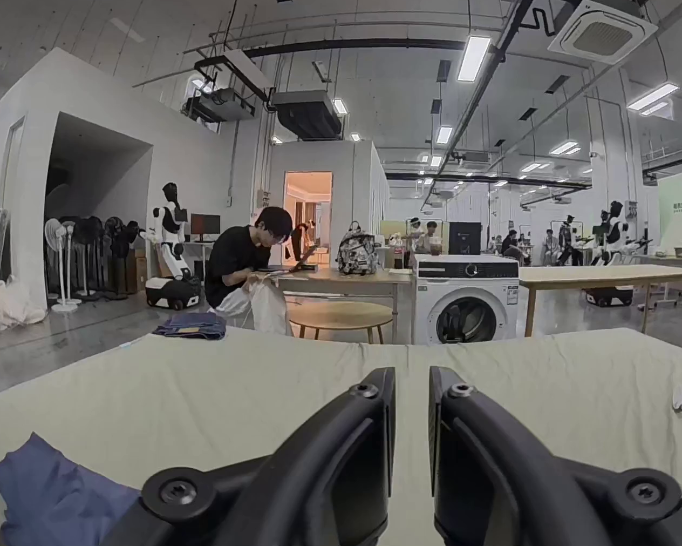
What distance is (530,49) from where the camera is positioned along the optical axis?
178.52 inches

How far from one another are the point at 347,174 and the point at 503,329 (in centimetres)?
560.6

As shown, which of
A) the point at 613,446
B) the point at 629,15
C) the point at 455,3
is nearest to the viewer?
the point at 613,446

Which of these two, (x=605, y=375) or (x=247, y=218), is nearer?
(x=605, y=375)

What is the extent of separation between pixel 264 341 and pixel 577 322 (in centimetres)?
363.4

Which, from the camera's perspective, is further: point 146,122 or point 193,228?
point 193,228

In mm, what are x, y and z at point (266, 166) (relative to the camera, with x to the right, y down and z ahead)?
(-1762, -2347, 6616)

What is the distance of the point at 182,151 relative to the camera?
5052mm

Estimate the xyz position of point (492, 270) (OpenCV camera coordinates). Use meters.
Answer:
(0.817, 0.002, 1.533)

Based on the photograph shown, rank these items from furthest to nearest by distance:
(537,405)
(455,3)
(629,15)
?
(455,3)
(629,15)
(537,405)

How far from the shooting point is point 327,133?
20.253ft

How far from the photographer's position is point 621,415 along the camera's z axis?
0.446 m

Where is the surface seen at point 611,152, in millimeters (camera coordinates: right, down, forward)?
(5784, -2533, 4469)

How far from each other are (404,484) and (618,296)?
4536 mm

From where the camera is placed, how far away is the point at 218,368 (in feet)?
2.836

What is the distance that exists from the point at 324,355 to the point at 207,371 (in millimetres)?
388

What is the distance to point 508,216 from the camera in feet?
24.068

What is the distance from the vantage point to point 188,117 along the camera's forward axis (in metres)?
5.055

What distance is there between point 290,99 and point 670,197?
23.027 feet

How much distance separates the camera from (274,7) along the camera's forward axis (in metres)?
4.401

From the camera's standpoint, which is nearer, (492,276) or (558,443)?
(558,443)

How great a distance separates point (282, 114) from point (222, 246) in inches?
177.44

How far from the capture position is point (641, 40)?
4.854 ft
